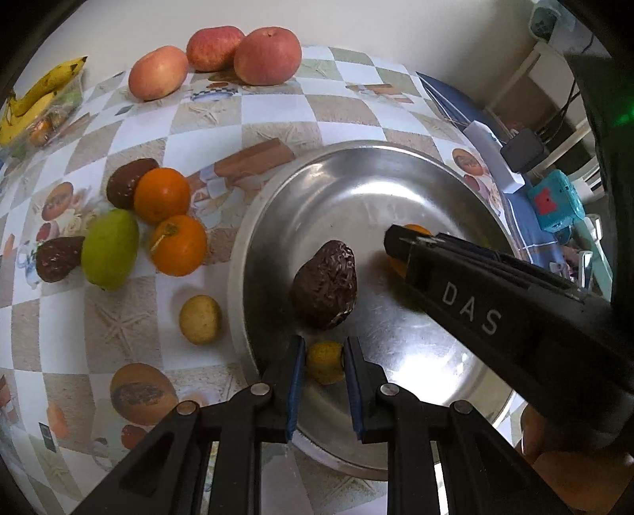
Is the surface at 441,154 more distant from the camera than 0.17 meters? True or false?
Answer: True.
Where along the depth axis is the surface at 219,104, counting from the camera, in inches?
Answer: 7.0 inches or so.
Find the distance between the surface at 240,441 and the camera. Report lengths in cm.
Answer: Roughly 5.3 centimeters from the viewpoint.
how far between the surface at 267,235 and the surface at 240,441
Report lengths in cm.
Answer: It comes to 10.6 centimeters.
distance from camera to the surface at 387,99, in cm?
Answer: I'd say 24.9 centimeters.
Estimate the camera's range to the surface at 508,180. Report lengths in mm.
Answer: 241 millimeters or so.
